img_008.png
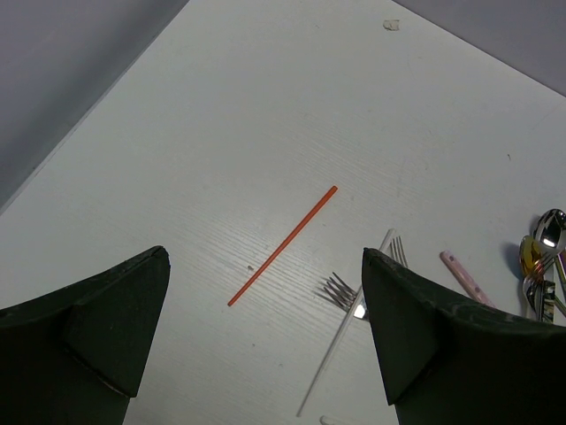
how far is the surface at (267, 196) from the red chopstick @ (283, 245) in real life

62 millimetres.

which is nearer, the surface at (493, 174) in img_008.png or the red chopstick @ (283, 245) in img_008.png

The red chopstick @ (283, 245) in img_008.png.

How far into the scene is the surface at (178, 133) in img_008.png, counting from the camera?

414 millimetres.

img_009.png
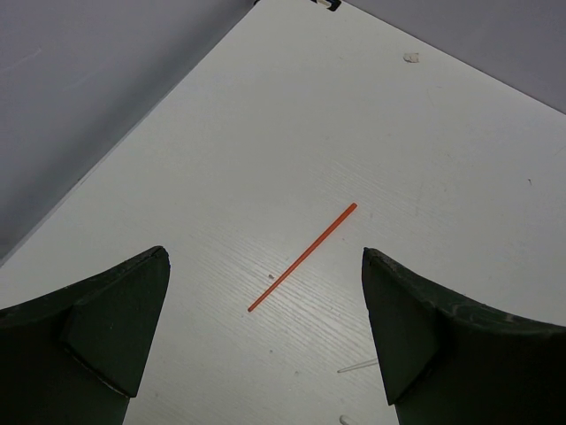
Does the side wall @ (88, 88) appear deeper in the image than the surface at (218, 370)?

Yes.

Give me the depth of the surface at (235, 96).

493 millimetres.

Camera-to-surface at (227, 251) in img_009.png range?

404 millimetres.

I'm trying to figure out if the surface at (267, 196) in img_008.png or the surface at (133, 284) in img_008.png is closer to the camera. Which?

The surface at (133, 284) in img_008.png.

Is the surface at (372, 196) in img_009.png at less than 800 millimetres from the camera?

Yes.

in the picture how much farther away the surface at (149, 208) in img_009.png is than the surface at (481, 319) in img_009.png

340 millimetres.

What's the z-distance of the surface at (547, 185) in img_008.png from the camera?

490 millimetres.

